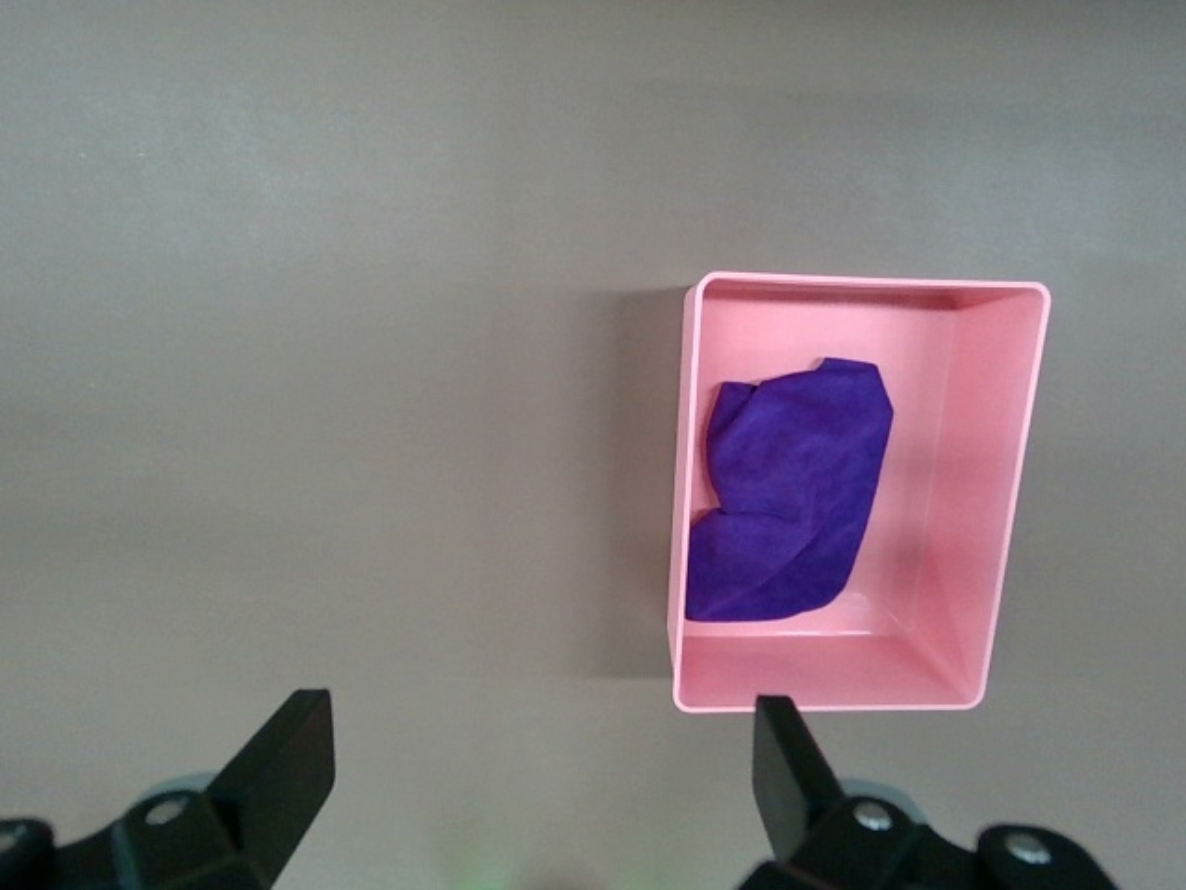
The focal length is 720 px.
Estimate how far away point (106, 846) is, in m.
0.101
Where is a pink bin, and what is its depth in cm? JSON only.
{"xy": [903, 640], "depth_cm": 62.9}
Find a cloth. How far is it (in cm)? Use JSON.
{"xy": [797, 440], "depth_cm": 56.5}
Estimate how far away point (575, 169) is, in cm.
53.8
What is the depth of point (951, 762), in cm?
67.3
